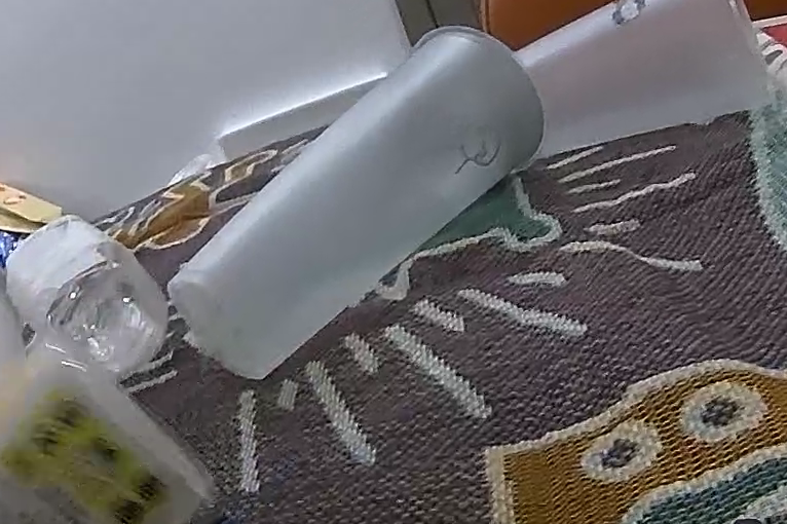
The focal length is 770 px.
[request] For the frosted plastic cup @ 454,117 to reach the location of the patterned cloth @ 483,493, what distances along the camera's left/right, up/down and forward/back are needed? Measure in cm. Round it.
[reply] 1 to the right / 14 down / 13 back
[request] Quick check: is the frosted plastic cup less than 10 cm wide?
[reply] yes
